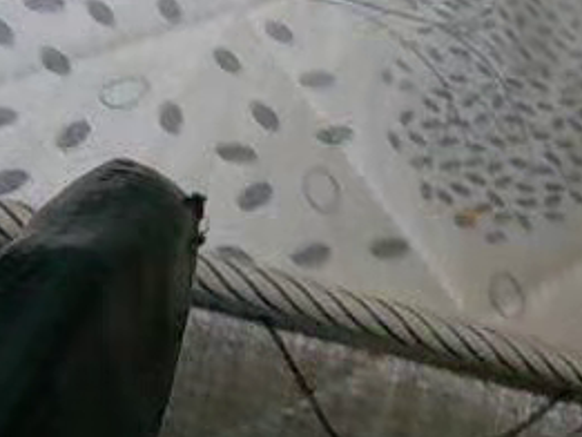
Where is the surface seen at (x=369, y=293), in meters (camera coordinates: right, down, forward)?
(0.017, 0.017, 0.201)

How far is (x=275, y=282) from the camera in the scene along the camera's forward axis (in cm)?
19.9

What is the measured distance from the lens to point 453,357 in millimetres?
198

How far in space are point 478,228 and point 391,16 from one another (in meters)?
0.066

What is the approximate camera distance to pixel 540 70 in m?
0.245

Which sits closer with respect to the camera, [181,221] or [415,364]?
[181,221]

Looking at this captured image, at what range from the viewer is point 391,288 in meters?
0.203

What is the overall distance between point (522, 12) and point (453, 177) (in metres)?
0.066

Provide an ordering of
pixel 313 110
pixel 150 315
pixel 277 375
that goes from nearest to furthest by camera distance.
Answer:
pixel 150 315 < pixel 277 375 < pixel 313 110

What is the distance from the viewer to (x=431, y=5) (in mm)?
250

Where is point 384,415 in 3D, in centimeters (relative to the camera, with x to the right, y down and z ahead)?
(2.1, 4.3, 20.0)

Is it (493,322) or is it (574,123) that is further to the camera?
(574,123)

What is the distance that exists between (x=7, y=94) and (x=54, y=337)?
0.152 m

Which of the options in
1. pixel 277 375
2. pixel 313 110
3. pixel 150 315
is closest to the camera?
pixel 150 315

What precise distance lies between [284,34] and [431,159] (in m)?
0.050

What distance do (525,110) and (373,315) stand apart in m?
0.076

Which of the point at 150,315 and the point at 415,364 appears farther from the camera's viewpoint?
the point at 415,364

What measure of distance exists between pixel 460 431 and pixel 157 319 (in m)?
0.125

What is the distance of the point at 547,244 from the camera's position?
216 millimetres

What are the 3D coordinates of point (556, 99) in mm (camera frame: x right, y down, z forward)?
(72, -32, 241)

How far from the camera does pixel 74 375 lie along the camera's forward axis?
72 mm

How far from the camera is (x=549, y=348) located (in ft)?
0.662

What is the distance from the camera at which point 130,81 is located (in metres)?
0.218
